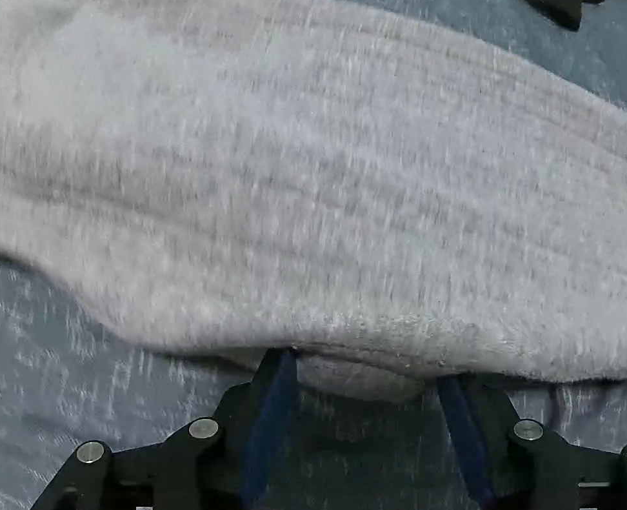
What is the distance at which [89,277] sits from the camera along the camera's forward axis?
136 millimetres

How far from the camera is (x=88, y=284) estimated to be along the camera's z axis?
13.6cm

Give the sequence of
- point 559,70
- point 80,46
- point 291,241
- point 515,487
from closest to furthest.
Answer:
1. point 515,487
2. point 291,241
3. point 80,46
4. point 559,70

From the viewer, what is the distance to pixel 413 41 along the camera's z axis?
18.7 cm

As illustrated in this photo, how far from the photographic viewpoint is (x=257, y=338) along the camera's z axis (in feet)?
0.40

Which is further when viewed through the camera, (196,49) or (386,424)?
(196,49)

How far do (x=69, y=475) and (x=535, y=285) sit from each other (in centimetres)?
16.5

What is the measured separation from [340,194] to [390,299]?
0.04 m

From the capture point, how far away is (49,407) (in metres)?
0.12

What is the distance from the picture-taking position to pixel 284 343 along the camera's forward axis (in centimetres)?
12.1

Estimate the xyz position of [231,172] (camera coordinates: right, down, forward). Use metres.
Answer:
(-0.030, -0.029, 0.138)

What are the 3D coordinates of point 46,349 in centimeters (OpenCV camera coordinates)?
(-11.1, 3.8, 13.3)

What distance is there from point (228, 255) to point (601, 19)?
0.58m

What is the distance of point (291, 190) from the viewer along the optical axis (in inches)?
5.48

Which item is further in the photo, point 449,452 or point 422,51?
point 422,51

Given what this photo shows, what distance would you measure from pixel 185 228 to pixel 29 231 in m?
0.08

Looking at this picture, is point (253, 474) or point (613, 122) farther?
point (613, 122)

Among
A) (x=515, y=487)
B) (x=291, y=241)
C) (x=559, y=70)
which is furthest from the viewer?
(x=559, y=70)

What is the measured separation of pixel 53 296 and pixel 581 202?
251 millimetres

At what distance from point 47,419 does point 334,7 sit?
0.793 feet

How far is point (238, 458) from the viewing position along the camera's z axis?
0.07 meters

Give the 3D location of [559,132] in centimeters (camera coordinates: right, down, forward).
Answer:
(13.5, -6.8, 18.2)

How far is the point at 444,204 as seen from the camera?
0.491 ft
